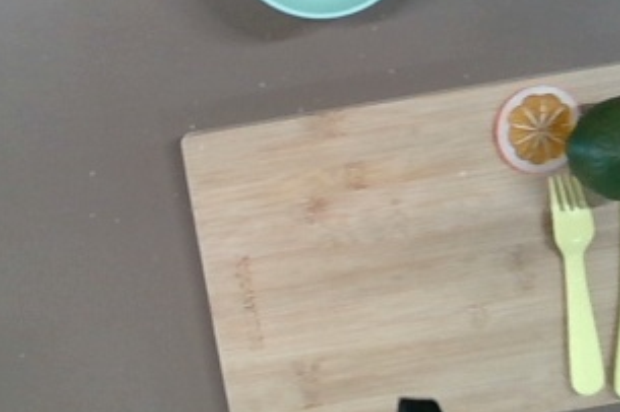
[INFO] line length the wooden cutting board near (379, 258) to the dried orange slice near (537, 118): 13.8 centimetres
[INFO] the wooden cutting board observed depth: 52.8 centimetres
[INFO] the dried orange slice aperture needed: 4.8 centimetres
